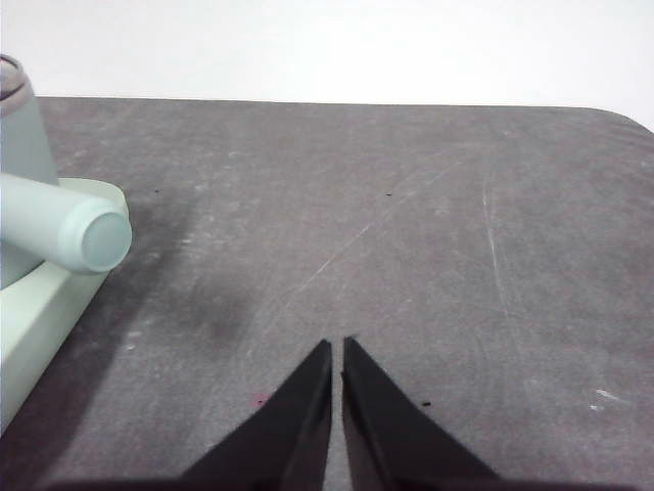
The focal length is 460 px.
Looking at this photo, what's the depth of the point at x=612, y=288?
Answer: 33.8cm.
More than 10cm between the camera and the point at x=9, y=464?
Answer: Yes.
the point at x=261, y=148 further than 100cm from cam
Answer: No.
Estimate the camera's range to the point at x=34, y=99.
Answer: 24.9cm.
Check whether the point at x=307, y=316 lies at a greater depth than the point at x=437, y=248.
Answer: No.
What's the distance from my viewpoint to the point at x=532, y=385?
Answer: 26.3cm.
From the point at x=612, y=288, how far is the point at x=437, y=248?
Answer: 12.8cm.
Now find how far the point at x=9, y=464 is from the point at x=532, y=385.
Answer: 27.0cm.
